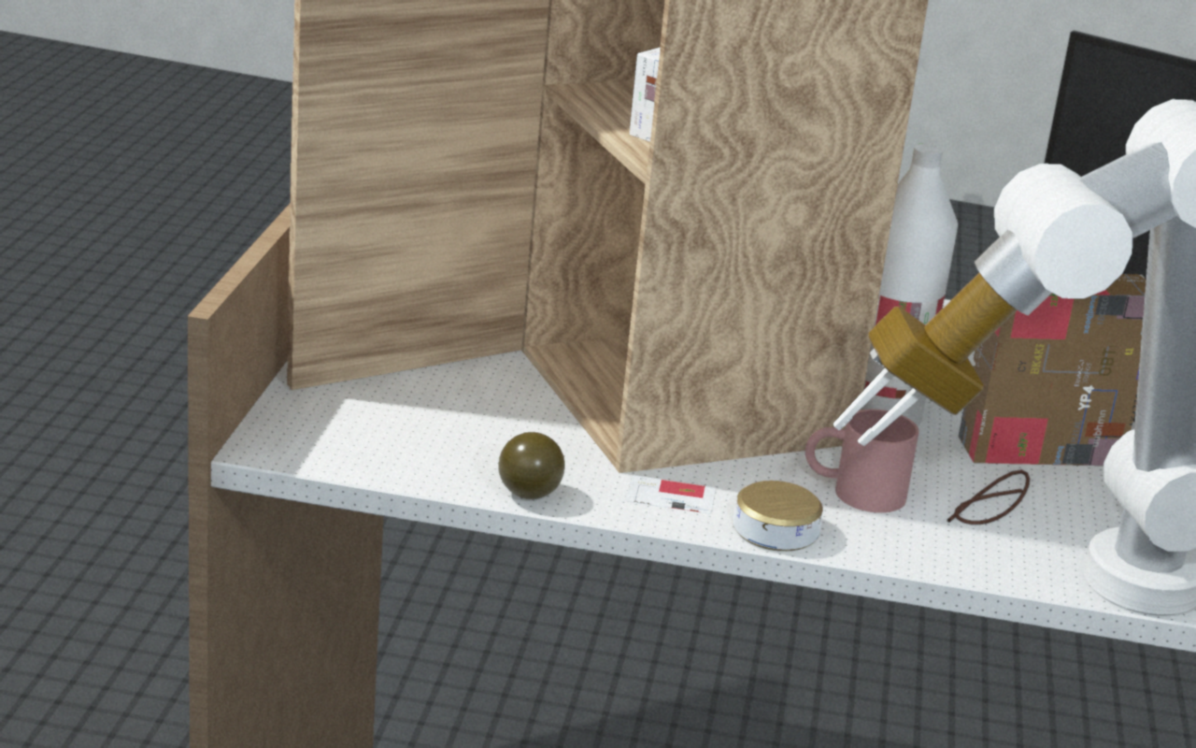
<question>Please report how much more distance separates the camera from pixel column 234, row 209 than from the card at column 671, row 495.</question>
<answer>In this image, pixel column 234, row 209 is behind the card at column 671, row 495 by roughly 305cm.</answer>
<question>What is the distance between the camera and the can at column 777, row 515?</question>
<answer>From the viewpoint of this photo, the can at column 777, row 515 is 187cm away.</answer>
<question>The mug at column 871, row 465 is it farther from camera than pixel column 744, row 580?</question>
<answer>no</answer>
